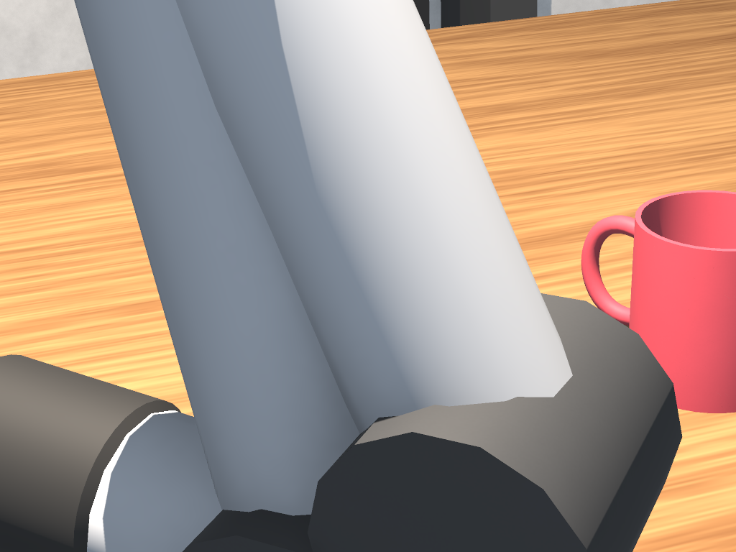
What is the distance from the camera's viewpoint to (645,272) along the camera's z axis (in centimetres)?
67.8

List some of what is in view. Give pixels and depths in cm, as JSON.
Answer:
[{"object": "mug", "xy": [679, 290], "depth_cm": 66.3}]

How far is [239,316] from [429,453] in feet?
0.200

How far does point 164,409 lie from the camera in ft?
1.365

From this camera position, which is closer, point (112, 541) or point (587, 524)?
point (587, 524)

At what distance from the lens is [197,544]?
0.351 metres

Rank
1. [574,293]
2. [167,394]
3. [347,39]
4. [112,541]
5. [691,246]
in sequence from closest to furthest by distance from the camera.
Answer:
[347,39]
[112,541]
[691,246]
[167,394]
[574,293]

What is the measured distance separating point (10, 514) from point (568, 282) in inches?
19.61

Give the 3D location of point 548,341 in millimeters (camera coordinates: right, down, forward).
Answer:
(46, 17, 333)

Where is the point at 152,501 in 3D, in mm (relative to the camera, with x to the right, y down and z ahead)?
(-62, 65, 383)

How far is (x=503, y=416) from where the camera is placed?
0.314 meters

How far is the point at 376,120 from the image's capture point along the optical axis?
305 mm

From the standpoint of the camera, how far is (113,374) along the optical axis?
74.5 cm

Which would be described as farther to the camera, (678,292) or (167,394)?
(167,394)

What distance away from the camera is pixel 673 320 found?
0.671 metres

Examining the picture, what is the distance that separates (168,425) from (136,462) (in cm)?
1.7

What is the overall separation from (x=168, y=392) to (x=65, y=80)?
0.654 metres

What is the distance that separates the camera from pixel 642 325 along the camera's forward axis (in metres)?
0.690
